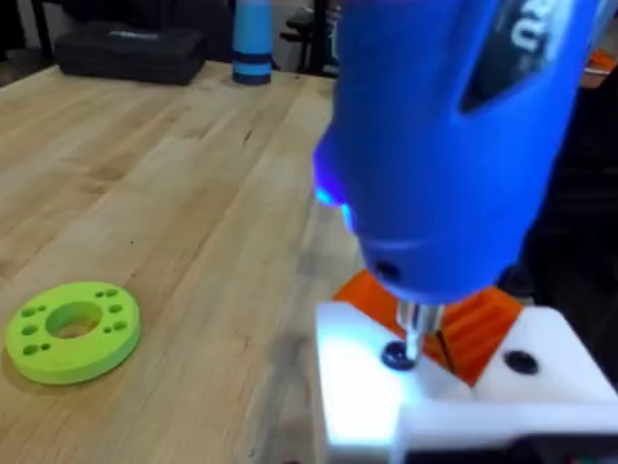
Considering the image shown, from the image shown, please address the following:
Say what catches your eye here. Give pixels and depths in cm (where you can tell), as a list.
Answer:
- white holder (359, 388)
- screwdriver (456, 143): 7.6 cm
- dark screw (401, 357)
- flat green disc (74, 334): 34.4 cm

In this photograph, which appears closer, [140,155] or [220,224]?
[220,224]

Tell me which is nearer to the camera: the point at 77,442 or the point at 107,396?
the point at 77,442

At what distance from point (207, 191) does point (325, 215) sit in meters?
0.139

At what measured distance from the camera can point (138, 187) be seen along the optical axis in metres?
0.532

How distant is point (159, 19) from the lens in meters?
1.545

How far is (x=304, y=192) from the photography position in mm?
558

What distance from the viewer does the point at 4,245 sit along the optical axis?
0.423 m

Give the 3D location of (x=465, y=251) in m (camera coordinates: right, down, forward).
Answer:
(0.029, 0.004, 0.089)

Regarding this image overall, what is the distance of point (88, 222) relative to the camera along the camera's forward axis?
1.530ft

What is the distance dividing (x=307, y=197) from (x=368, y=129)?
46.9cm

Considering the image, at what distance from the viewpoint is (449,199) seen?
0.083 m

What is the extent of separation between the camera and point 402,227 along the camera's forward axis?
0.089m

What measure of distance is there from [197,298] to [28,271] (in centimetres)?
15.0

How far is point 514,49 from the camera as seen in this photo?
7.0 cm

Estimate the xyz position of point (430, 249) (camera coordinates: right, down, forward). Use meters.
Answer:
(0.023, 0.003, 0.089)

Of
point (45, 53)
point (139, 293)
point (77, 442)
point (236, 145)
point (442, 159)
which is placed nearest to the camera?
point (442, 159)

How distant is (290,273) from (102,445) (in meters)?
0.207
